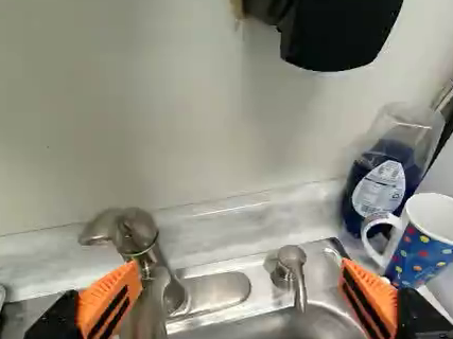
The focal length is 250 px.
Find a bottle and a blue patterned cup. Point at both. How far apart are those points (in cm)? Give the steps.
Bottle: at (400, 141), depth ≈ 31.1 cm
Blue patterned cup: at (437, 228), depth ≈ 31.2 cm
Offset across the image ≈ 11.8 cm
Depth offset = 31.2 - 31.1 = 0.1 cm
Straight-line distance = √(offset across the image² + depth offset²) = √(11.8² + 0.1²) = 11.8 cm
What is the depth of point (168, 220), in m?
0.39
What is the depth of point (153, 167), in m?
0.34
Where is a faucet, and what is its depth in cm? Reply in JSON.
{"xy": [284, 266], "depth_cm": 37.0}
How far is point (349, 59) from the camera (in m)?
0.20
